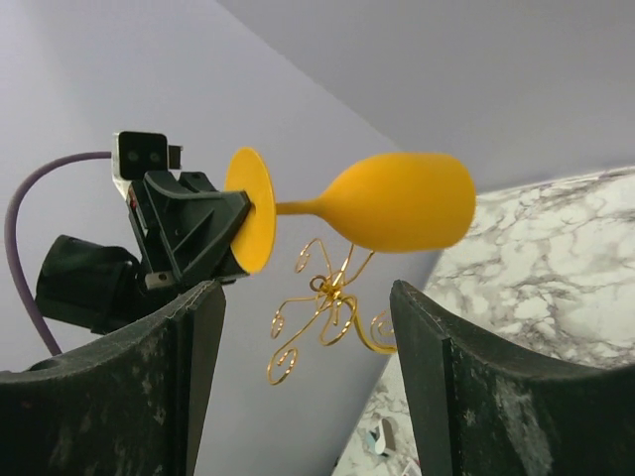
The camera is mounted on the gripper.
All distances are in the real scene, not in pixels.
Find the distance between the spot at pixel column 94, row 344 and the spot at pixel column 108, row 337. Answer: 0.4 cm
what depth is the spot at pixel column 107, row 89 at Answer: 66.9 cm
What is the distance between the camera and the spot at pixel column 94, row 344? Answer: 8.8 cm
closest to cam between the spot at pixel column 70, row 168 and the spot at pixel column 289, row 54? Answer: the spot at pixel column 70, row 168
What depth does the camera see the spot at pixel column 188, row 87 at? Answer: 72.2 cm
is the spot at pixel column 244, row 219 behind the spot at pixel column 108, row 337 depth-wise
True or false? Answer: true
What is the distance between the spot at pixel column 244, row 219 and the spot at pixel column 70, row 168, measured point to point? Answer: 55.6 cm
